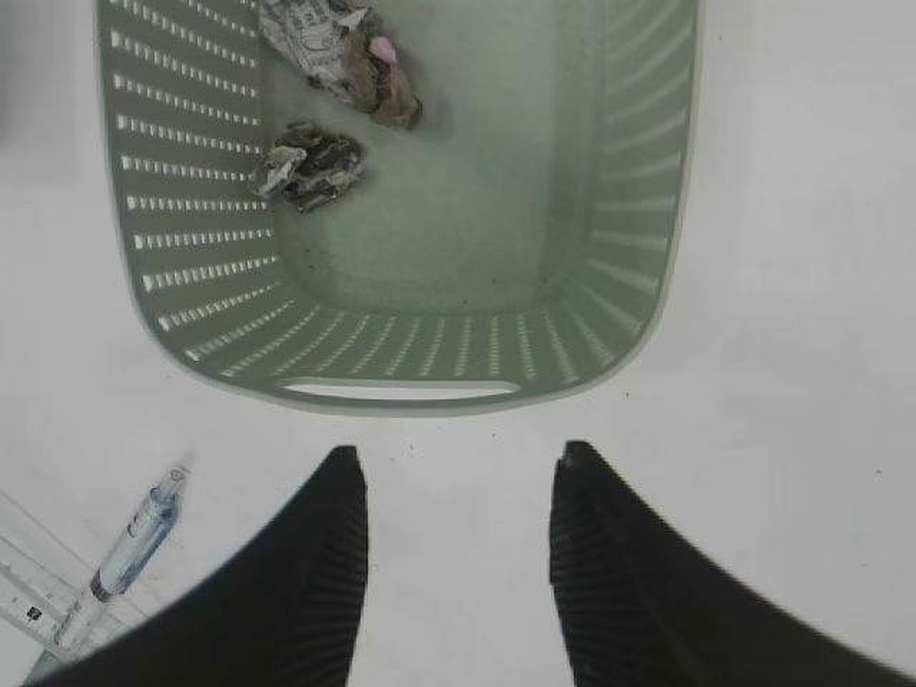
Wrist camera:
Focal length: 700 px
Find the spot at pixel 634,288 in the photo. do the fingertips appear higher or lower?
Lower.
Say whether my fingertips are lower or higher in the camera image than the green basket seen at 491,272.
Lower.
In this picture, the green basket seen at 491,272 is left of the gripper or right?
Right.
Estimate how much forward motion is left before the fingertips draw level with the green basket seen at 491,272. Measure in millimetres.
159 millimetres.
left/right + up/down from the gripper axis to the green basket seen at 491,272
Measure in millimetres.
18 millimetres right / 26 millimetres down.
